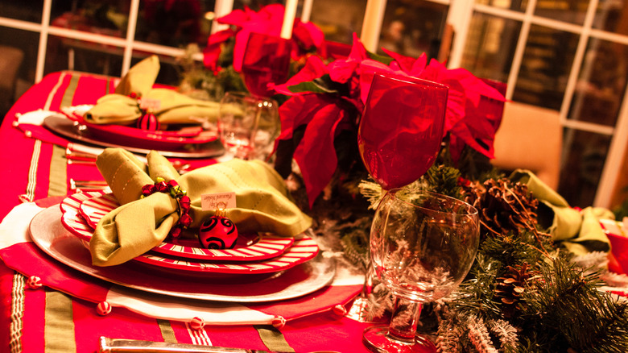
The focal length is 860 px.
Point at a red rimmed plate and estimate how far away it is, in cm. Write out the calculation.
Position in the image: (179, 251)
Endpoints: (62, 210), (284, 252)
Apparent size = √((284 - 62)² + (252 - 210)²) = 226 px
Actual size ≈ 24.1 cm
Depth = focal length · actual size / apparent size = 860 · 24.1 / 226 = 91.7 cm
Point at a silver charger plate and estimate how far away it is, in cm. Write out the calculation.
Position in the image: (174, 280)
Endpoints: (34, 241), (331, 282)
Apparent size = √((331 - 34)² + (282 - 241)²) = 300 px
Actual size ≈ 31.3 cm
Depth = focal length · actual size / apparent size = 860 · 31.3 / 300 = 89.7 cm
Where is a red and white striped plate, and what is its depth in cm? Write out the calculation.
Position in the image: (191, 264)
Endpoints: (63, 223), (311, 257)
Apparent size = √((311 - 63)² + (257 - 223)²) = 250 px
Actual size ≈ 26.3 cm
Depth = focal length · actual size / apparent size = 860 · 26.3 / 250 = 90.5 cm
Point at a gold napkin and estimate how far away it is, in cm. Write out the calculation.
Position in the image: (162, 208)
Endpoints: (99, 222), (287, 195)
Apparent size = √((287 - 99)² + (222 - 195)²) = 190 px
Actual size ≈ 21.6 cm
Depth = focal length · actual size / apparent size = 860 · 21.6 / 190 = 97.8 cm
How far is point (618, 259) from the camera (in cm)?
116.5
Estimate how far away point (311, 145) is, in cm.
109.5
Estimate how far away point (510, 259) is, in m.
0.948
